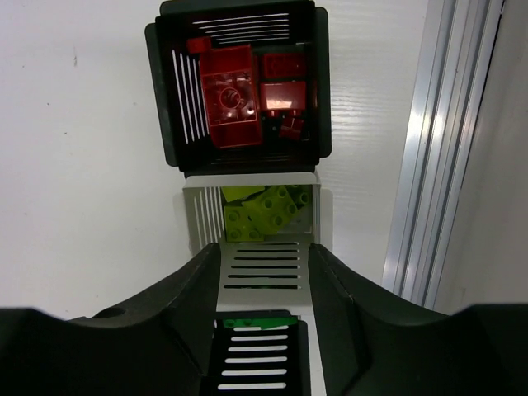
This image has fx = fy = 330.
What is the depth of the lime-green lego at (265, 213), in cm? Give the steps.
Real size ~ 3.7 cm
Opposite edges: (251, 221), (292, 200)
Apparent size = sqrt((292 - 251)**2 + (221 - 200)**2) = 46 px
Distance = focal length * real size / apparent size = 330 * 3.7 / 46 = 26.5 cm
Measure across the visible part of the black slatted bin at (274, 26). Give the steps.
Real size ~ 8.5 cm
Opposite edges: (154, 89), (329, 82)
Apparent size = sqrt((329 - 154)**2 + (89 - 82)**2) = 175 px
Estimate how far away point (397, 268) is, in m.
0.31
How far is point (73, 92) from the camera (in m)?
0.27
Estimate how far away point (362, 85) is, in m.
0.25
